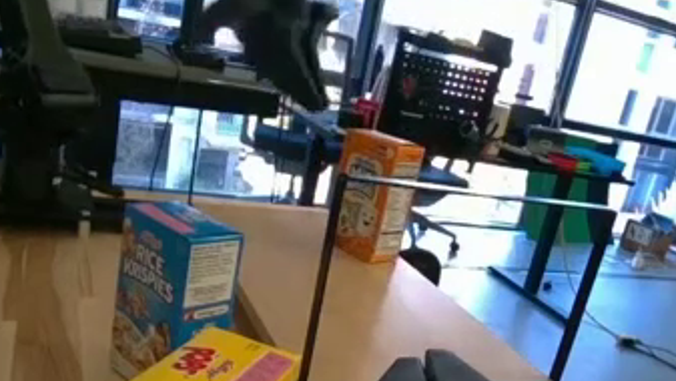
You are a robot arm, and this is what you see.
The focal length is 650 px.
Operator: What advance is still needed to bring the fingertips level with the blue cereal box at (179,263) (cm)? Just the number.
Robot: 27.3
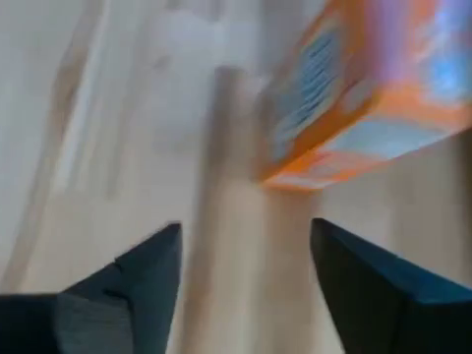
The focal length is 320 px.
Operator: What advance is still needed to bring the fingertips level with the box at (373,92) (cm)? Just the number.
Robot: 1.8
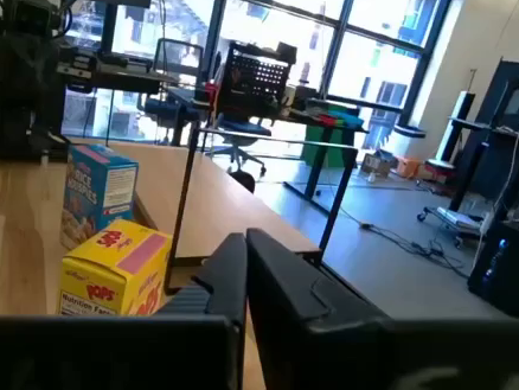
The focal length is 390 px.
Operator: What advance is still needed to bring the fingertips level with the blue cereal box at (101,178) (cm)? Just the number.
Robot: 27.2
